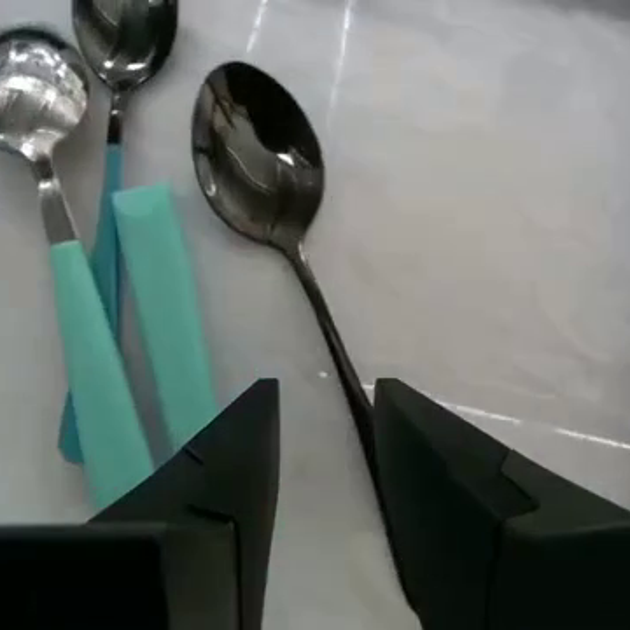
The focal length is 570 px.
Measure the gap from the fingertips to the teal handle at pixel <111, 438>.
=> approximately 7.8 cm
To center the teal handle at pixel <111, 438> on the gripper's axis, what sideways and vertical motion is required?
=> 5.9 cm to the left; 3.2 cm down
